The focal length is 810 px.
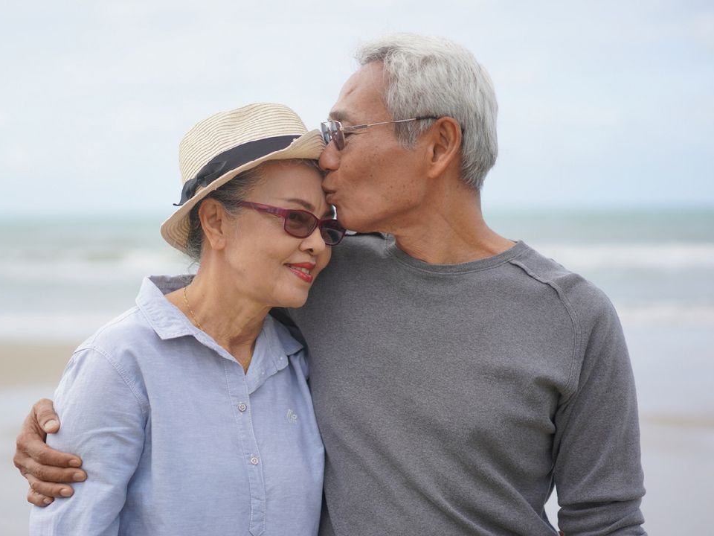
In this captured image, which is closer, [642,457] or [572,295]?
[572,295]

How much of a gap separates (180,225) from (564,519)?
58.8 inches

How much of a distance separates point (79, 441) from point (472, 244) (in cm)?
131

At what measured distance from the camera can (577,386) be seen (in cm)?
234

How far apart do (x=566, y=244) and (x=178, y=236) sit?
24.3m

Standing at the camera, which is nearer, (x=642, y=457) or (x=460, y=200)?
(x=460, y=200)

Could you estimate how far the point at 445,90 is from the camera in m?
2.49

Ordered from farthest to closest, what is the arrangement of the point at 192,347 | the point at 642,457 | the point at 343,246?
the point at 642,457
the point at 343,246
the point at 192,347

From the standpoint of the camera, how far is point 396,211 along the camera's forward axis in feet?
8.45

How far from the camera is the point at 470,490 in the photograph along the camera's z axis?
2355mm

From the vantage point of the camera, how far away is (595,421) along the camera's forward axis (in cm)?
234

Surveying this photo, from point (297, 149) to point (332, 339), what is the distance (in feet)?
2.12

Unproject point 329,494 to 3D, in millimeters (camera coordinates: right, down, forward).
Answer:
(-83, 693, 2468)

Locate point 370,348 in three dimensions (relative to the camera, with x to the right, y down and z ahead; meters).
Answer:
(0.04, 0.25, 2.54)

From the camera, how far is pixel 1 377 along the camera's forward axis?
8.24m

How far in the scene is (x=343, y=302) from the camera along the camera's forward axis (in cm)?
266

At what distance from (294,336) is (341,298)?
0.78ft

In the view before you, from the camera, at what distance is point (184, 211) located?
7.96ft

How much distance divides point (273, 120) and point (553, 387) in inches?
45.1

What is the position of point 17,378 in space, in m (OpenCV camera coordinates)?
(-3.46, 1.13, 8.20)

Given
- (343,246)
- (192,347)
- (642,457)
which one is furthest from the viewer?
(642,457)

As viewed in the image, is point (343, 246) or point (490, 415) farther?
point (343, 246)

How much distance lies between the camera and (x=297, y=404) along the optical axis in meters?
2.53
